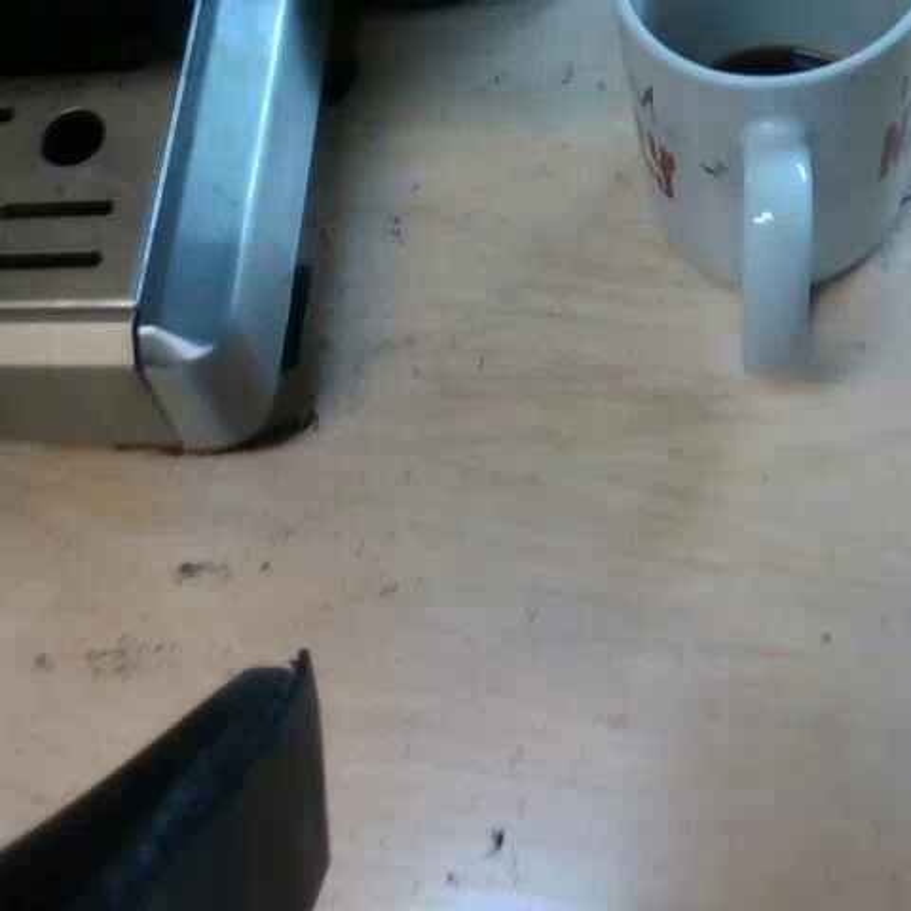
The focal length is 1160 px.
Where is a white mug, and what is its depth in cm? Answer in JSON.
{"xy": [779, 171], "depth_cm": 27.9}
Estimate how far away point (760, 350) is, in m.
0.309
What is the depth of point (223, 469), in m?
0.358
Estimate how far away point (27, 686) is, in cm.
34.1
